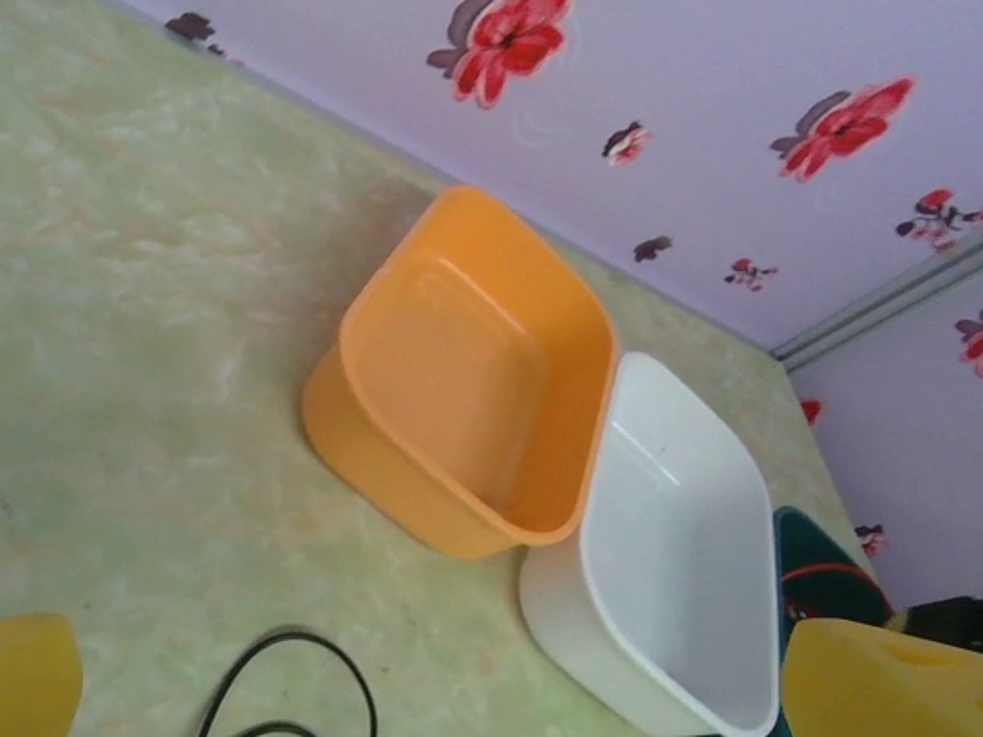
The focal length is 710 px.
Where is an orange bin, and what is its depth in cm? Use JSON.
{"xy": [454, 398], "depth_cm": 46.0}
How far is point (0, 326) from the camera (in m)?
0.306
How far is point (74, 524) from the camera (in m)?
0.284
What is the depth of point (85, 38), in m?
0.425
